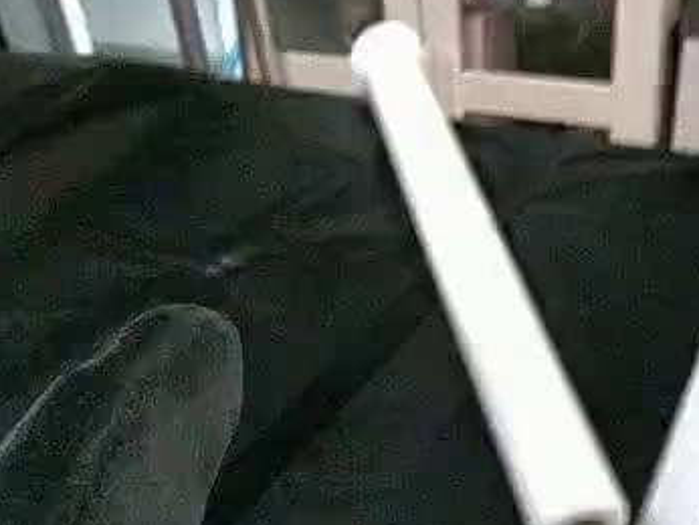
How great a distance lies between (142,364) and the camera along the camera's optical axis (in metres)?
0.084

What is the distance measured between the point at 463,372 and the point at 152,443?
23.5 centimetres

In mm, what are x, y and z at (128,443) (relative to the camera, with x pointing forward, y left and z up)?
(76, 20, -17)

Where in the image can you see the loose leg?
[479, 291]

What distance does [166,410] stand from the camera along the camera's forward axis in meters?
0.083

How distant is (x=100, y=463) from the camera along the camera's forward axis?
0.072m

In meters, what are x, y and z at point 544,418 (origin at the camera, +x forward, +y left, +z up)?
(0.242, -0.060, -0.049)

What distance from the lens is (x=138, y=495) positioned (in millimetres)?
77

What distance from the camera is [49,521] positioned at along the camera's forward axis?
6.6 centimetres

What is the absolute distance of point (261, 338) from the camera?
0.340 meters

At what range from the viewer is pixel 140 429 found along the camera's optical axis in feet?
0.255

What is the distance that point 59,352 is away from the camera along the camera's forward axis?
35.2 centimetres

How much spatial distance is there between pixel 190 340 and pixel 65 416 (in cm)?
1.6
